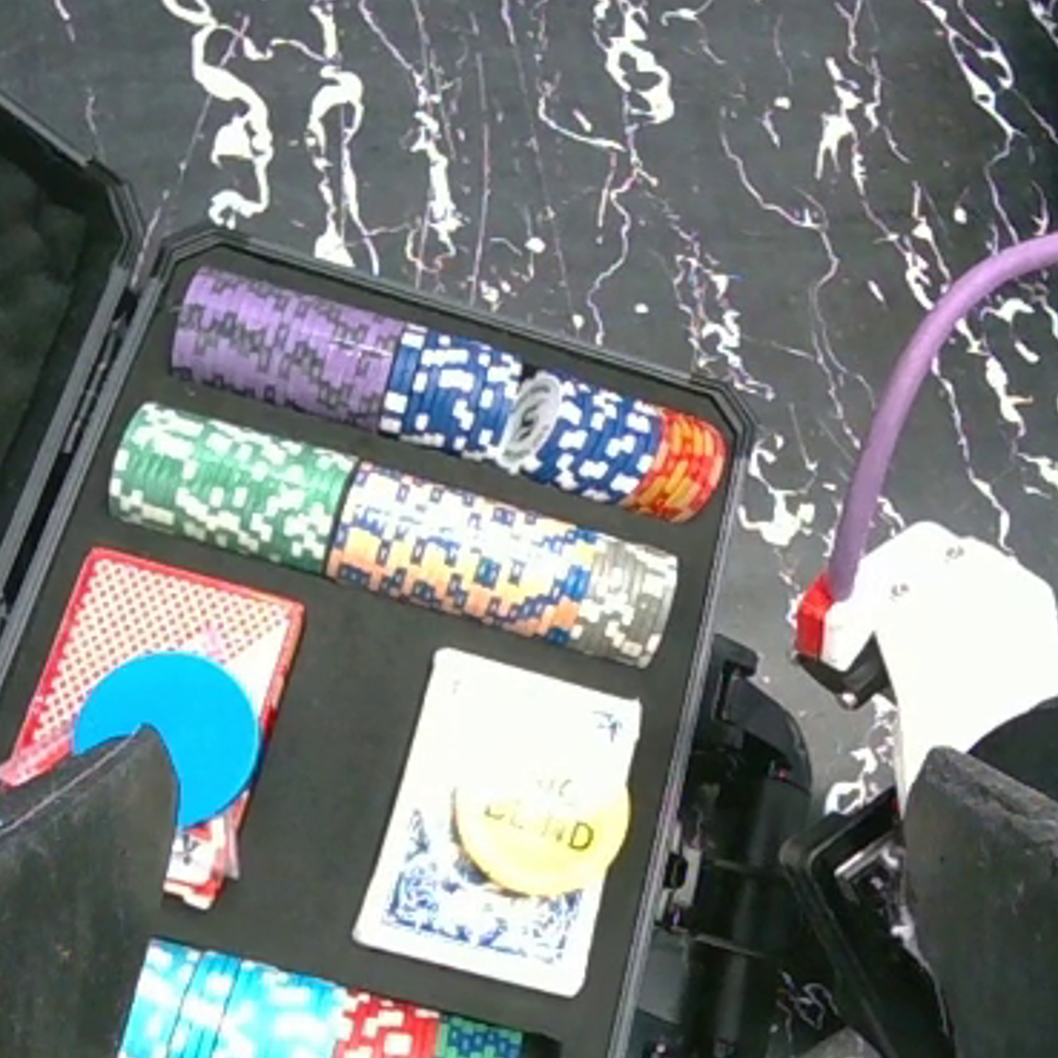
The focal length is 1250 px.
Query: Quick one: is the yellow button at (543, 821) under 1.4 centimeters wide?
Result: No.
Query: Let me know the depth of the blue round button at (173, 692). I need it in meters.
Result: 0.342 meters.
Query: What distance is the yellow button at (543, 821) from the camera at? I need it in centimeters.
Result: 35.2 centimeters.
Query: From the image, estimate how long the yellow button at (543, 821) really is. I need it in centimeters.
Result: 4.7 centimeters.
